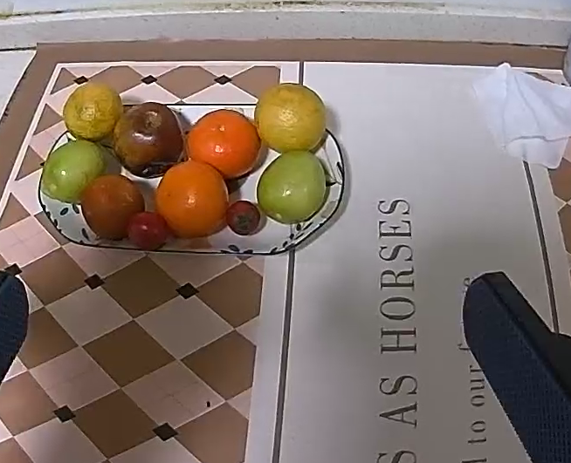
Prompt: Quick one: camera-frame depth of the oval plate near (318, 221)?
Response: 43.9 centimeters

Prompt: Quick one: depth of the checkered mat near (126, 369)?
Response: 40.7 centimeters

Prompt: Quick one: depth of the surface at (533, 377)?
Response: 8.9 centimeters

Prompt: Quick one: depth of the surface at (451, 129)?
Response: 50.7 centimeters

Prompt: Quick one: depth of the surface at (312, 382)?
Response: 40.0 centimeters

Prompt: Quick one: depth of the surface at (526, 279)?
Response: 42.9 centimeters

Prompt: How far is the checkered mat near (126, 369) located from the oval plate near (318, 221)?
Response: 19.5 centimeters

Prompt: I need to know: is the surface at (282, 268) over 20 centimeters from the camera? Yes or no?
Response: Yes

